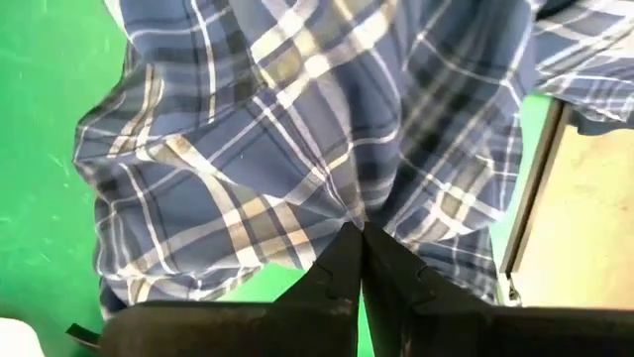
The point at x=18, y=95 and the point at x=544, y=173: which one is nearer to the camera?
the point at x=18, y=95
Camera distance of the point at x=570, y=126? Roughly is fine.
about 24 cm
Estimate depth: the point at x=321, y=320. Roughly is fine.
about 3 cm
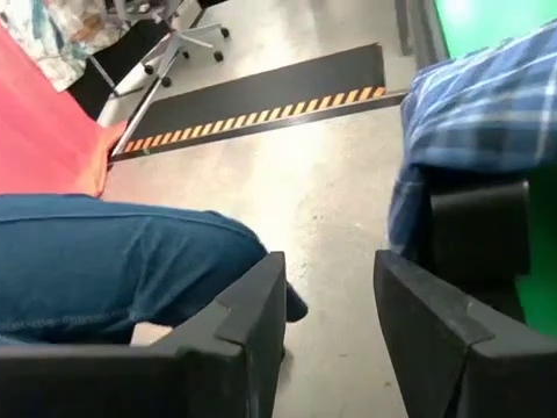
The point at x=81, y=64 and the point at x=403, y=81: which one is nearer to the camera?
the point at x=403, y=81
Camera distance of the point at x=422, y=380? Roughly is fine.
about 8 cm
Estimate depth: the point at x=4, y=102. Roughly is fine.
about 171 cm
